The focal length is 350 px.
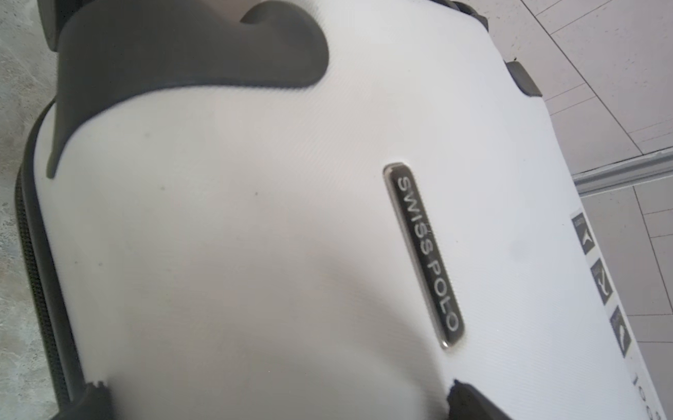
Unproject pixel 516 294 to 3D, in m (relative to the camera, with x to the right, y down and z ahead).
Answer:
(0.072, 0.033, 0.161)

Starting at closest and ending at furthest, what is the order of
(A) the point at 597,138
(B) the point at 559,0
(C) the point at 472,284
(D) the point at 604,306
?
(C) the point at 472,284 → (D) the point at 604,306 → (B) the point at 559,0 → (A) the point at 597,138

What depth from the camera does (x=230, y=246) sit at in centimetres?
8.3

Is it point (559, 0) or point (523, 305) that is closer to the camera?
point (523, 305)

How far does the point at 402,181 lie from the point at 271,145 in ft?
0.172

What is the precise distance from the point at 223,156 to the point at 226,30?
0.134 feet

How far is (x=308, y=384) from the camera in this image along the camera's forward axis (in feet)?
0.269

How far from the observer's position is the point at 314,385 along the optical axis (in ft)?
0.271

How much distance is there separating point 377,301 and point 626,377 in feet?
0.664

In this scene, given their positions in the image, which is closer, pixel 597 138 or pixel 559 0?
pixel 559 0

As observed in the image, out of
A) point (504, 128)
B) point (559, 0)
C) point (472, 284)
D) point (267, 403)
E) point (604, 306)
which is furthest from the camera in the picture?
point (559, 0)

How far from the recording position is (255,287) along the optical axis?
82mm

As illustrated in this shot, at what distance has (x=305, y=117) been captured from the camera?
0.109 meters

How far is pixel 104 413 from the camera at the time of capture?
0.074m

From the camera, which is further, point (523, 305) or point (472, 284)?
point (523, 305)

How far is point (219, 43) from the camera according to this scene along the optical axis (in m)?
0.097

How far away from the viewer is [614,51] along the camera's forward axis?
1.571 ft

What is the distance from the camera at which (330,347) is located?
87 mm

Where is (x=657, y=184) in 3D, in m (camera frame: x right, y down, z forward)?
(0.507, -0.040, 0.669)

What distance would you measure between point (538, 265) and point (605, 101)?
49.8 cm

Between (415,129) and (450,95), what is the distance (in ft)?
0.132

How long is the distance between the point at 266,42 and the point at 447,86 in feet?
0.323

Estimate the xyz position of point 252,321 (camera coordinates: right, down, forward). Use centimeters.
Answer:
(-2.0, 2.5, 8.0)
